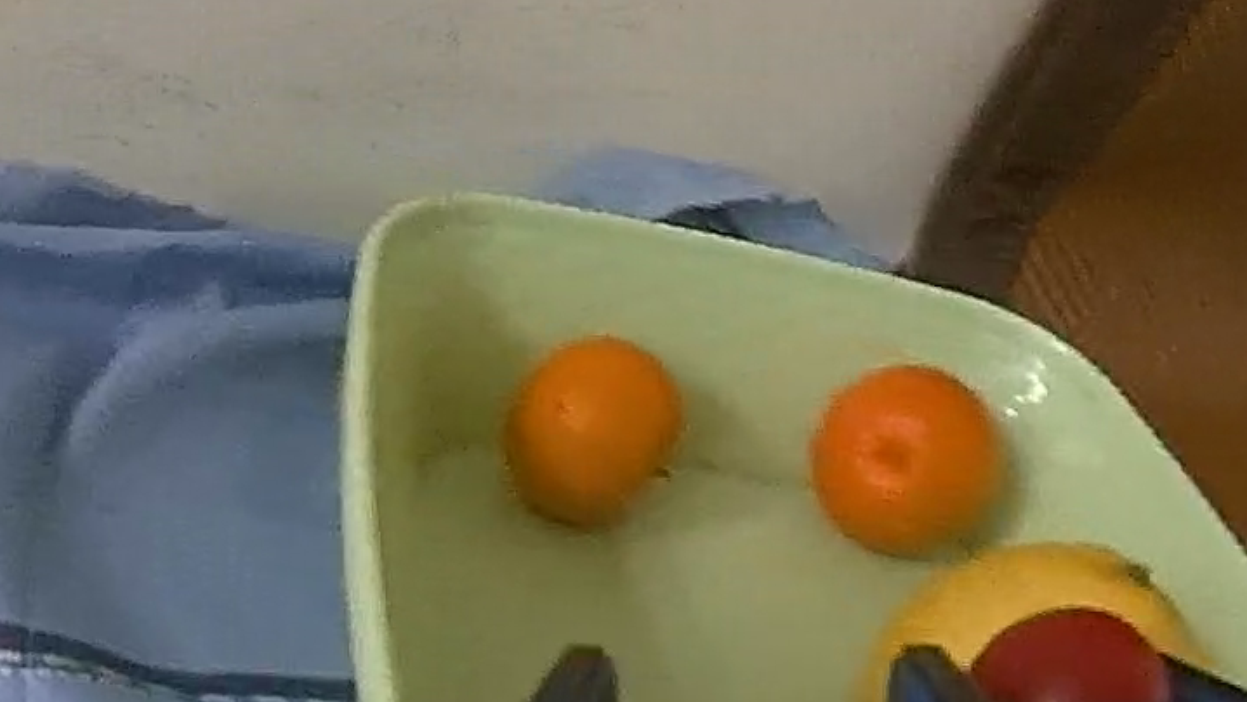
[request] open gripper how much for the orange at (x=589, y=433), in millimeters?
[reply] 37 mm
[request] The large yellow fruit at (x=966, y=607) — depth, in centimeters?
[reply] 20.3 cm
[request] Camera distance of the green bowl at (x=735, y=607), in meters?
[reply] 0.261 m
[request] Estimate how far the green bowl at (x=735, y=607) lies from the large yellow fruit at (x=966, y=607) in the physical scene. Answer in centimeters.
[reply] 7.0 cm
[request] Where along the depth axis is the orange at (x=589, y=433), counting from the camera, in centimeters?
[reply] 24.1 cm
